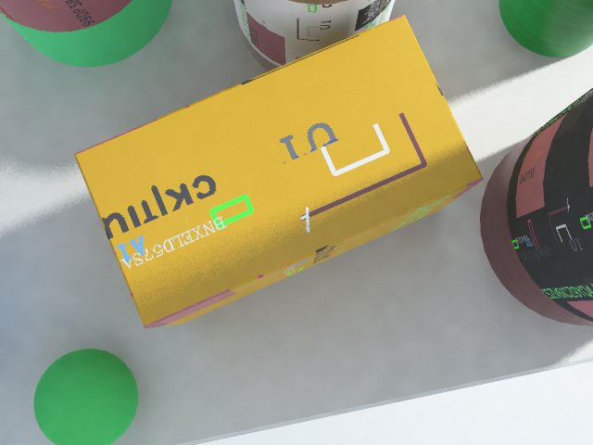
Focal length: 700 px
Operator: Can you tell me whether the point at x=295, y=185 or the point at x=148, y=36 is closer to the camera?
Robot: The point at x=295, y=185.
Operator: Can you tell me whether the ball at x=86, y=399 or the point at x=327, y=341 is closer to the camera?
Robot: The ball at x=86, y=399.
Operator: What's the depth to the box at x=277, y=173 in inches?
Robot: 9.2 inches.
